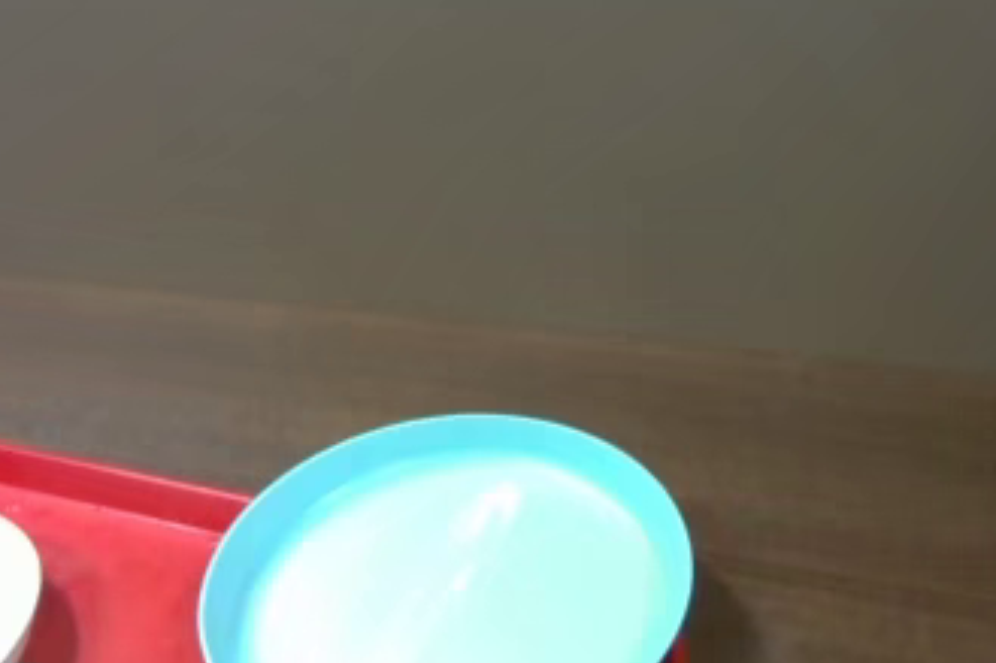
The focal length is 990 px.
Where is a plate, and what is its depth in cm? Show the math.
Position in the image: (446, 588)
Edges: (208, 659), (687, 539)
Size in pixels = √((687 - 208)² + (659 - 539)²) = 494 px
True size ≈ 18.0 cm
Distance = focal length · true size / size in pixels = 990 · 18.0 / 494 = 36.1 cm
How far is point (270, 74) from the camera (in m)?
0.63
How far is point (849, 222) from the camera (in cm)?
57.3
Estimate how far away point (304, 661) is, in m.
0.36
